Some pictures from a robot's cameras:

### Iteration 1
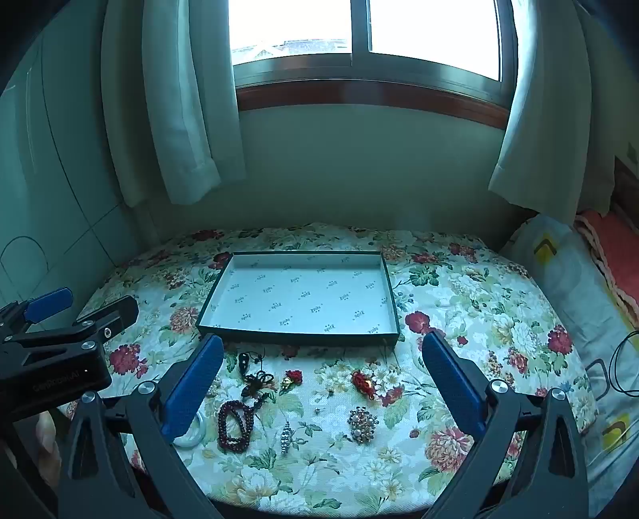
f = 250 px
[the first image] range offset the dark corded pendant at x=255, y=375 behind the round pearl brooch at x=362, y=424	63 mm
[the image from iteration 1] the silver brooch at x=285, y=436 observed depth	256 mm

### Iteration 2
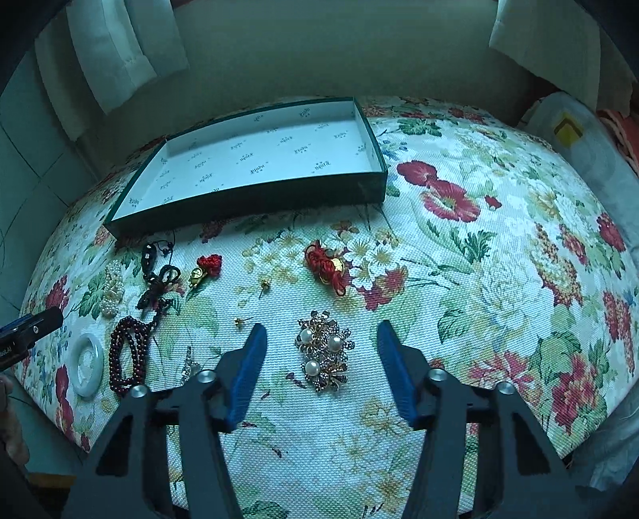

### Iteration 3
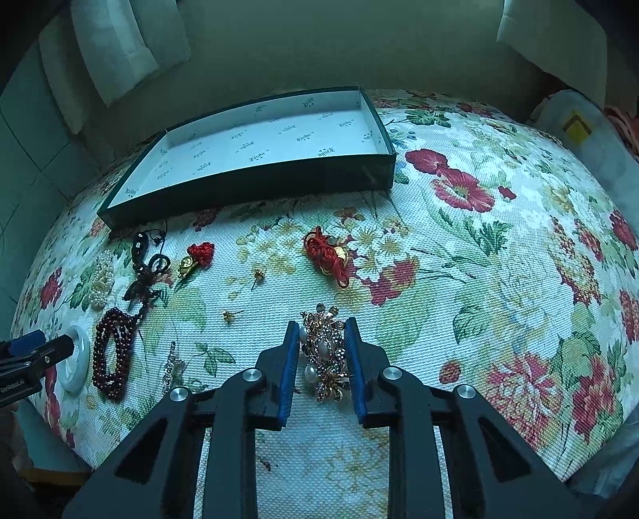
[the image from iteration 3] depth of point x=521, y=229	157 mm
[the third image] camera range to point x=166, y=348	136 mm
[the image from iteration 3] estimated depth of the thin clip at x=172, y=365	119 mm
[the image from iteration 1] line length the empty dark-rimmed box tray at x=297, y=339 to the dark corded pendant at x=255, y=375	86 mm
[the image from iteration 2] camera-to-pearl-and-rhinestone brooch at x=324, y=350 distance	135 mm
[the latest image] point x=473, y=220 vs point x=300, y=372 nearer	point x=300, y=372
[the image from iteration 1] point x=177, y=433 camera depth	63 mm
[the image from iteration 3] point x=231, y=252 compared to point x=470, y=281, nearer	point x=470, y=281
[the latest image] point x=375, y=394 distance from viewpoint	71 mm
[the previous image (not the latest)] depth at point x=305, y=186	196 mm
